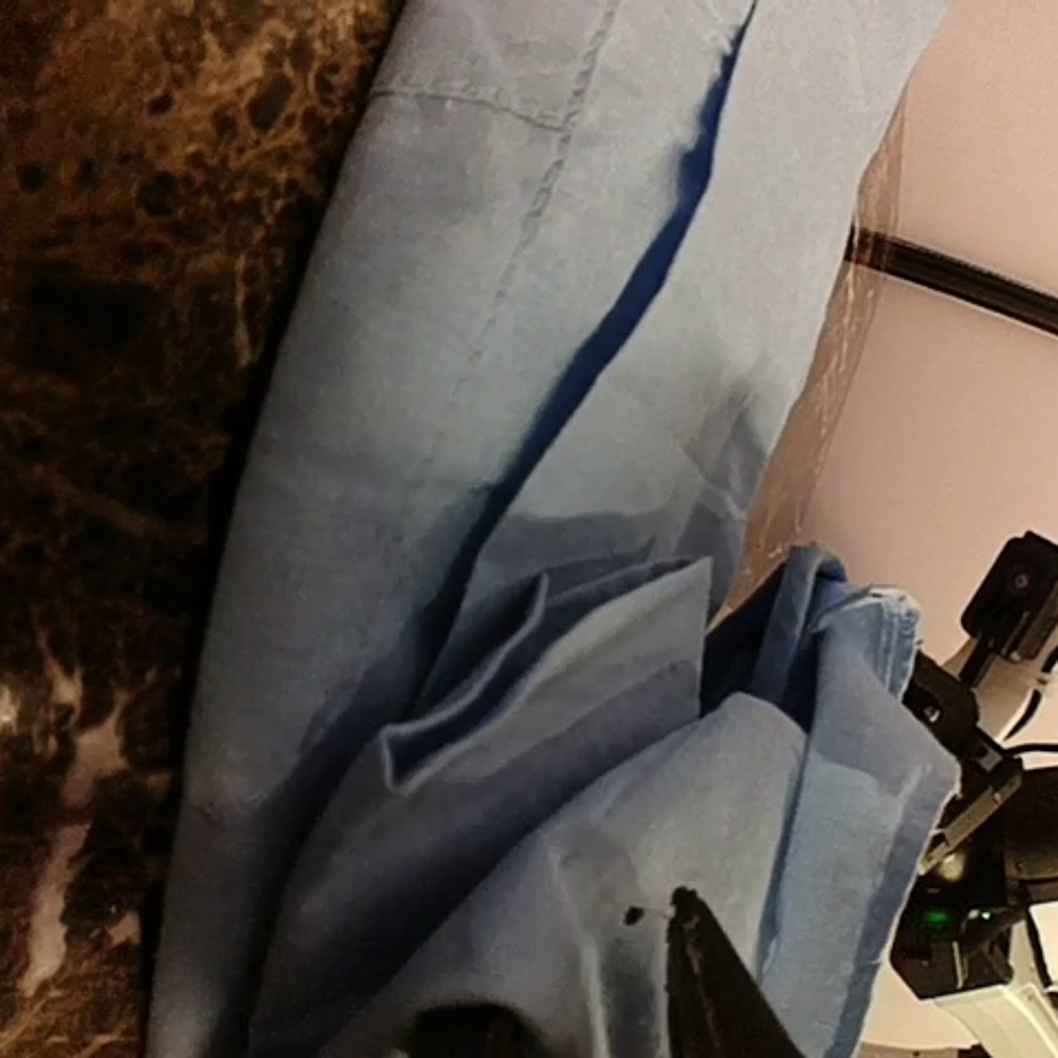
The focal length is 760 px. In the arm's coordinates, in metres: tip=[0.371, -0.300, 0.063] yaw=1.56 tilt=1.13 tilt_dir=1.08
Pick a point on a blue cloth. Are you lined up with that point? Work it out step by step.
Blue cloth: pixel (545, 353)
Where the gripper would land if lowered vertically: (574, 920)
Gap right in the picture ≈ 0.051 m, after correcting for the viewing angle (in raw pixels, the point is left of the landing spot)
Gap up in the picture ≈ 0.048 m
Picture right, in the arm's axes = (cos(yaw), sin(yaw)) = (cos(1.56), sin(1.56)) = (0.011, 1.000)
Picture up, in the arm's axes = (-sin(yaw), cos(yaw)) = (-1.000, 0.011)
Move = gap right * picture right + gap up * picture up = 0.051 * (0.011, 1.000) + 0.048 * (-1.000, 0.011) = (-0.047, 0.052) m
New position = tip + move = (0.371, -0.300) + (-0.047, 0.052) = (0.324, -0.248) m
Distance to move = sqrt((-0.047)^2 + 0.052^2) = 0.070 m
Lined up (within 0.02 m)? 0.070 >= 0.02, so no
